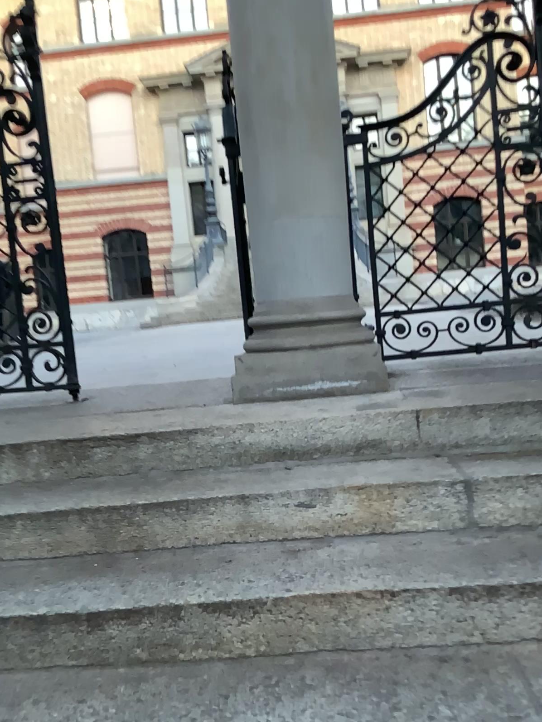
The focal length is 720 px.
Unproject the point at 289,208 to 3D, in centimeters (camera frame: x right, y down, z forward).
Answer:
(7, -55, 262)

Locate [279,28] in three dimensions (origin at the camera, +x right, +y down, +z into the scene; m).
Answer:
(0.03, -1.19, 2.60)

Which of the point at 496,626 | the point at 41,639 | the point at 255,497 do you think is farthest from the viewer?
the point at 255,497

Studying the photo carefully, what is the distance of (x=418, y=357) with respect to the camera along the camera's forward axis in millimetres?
3315

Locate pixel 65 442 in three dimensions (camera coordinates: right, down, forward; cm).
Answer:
(-66, 26, 231)

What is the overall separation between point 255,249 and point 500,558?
5.15 ft

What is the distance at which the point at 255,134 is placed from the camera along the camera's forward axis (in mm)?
2665

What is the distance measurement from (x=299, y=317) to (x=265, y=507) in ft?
3.10

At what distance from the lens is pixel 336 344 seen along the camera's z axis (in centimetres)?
258

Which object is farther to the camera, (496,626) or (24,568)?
(24,568)

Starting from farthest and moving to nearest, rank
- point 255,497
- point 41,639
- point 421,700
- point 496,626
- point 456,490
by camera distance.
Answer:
point 255,497, point 456,490, point 41,639, point 496,626, point 421,700

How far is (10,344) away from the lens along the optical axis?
343cm

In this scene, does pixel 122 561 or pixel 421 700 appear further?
pixel 122 561

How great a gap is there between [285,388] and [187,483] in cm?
65

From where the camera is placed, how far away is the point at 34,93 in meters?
3.23

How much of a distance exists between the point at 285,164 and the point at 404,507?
138 cm

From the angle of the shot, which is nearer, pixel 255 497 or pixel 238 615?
pixel 238 615

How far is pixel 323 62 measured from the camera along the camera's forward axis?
8.61 feet

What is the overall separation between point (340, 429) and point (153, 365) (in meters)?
2.47

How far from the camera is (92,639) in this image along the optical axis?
5.12 feet

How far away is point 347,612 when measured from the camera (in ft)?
4.90

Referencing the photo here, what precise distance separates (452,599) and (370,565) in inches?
8.2

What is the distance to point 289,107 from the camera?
2.60 meters
